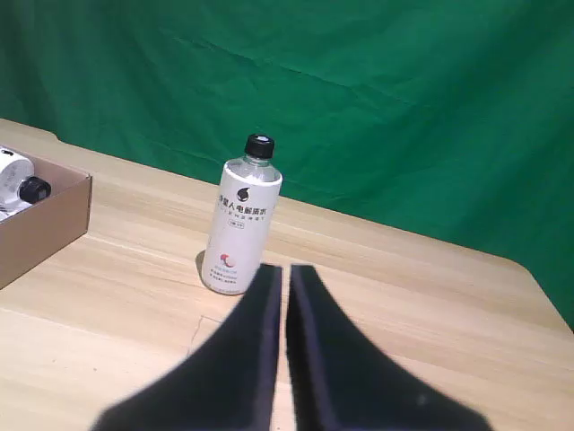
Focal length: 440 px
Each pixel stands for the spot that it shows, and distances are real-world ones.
The distance from the point at column 238, row 127 to the point at column 555, row 64 is 65.6 cm.
The point at column 410, row 97 is at a depth of 93.0 cm.
Of the pair the point at column 476, row 212 and the point at column 555, row 64, the one farther out is the point at column 476, row 212.
